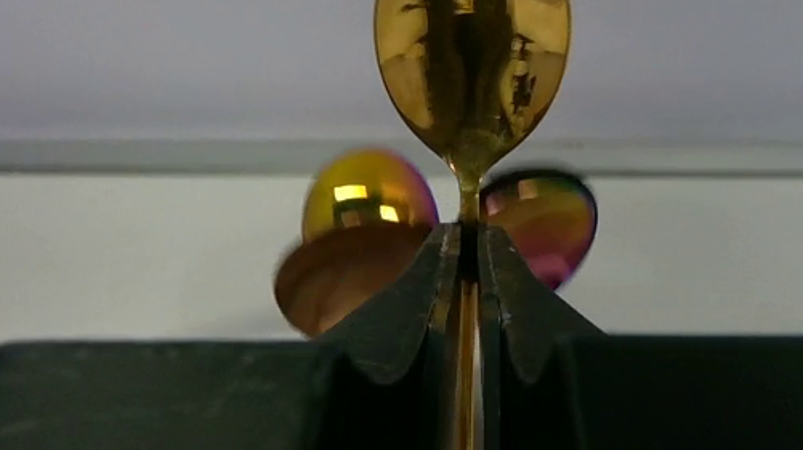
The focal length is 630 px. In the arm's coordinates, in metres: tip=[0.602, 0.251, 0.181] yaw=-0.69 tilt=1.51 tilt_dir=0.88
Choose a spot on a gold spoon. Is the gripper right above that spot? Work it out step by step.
Gold spoon: at (470, 21)
Spot straight below the gripper: (467, 239)
Error right in the picture ≈ 0.006 m
Error up in the picture ≈ 0.018 m
Picture right, in the arm's axes = (cos(yaw), sin(yaw)) = (cos(-0.69), sin(-0.69)) = (0.771, -0.637)
Picture up, in the arm's axes = (-sin(yaw), cos(yaw)) = (0.637, 0.771)
Move = error right * picture right + error up * picture up = 0.006 * (0.771, -0.637) + 0.018 * (0.637, 0.771) = (0.016, 0.010) m
Target = tip + move = (0.602, 0.251) + (0.016, 0.010) = (0.618, 0.261) m
Distance to move = sqrt(0.016^2 + 0.010^2) = 0.019 m
Lined up (within 0.02 m)? 0.019 < 0.02, so yes
